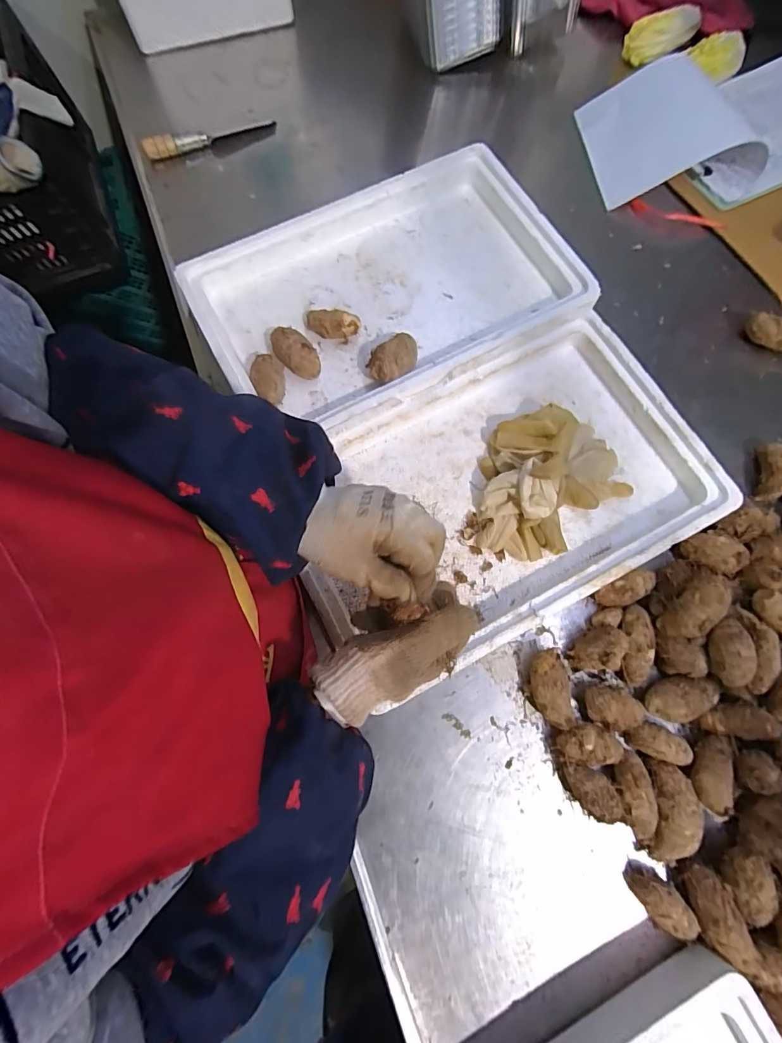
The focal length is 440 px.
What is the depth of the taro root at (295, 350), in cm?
55.1
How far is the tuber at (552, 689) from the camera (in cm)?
46.8
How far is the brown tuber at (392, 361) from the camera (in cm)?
54.8
